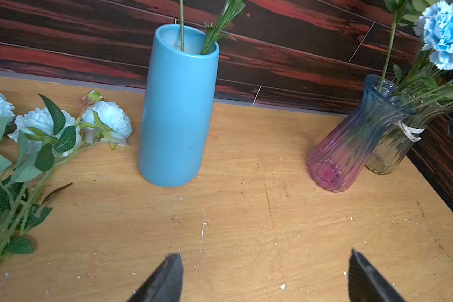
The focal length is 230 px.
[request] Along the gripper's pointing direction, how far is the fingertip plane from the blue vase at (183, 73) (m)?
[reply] 0.20 metres.
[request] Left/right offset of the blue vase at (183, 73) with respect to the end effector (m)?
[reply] 0.08 metres left.
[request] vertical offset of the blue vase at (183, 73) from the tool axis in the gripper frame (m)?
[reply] 0.02 metres up.
